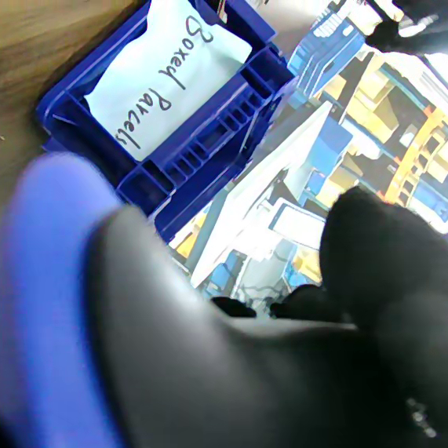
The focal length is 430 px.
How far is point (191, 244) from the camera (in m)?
0.687
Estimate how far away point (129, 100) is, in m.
0.373
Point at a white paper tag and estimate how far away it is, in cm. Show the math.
Location: (180, 61)
Edge pixels: (121, 51), (200, 107)
Apparent span = √((200 − 121)² + (107 − 51)²) = 97 px
Real span ≈ 8.3 cm
Depth = focal length × real span / apparent span = 430 × 8.3 / 97 = 36.8 cm
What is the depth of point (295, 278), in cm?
71.2
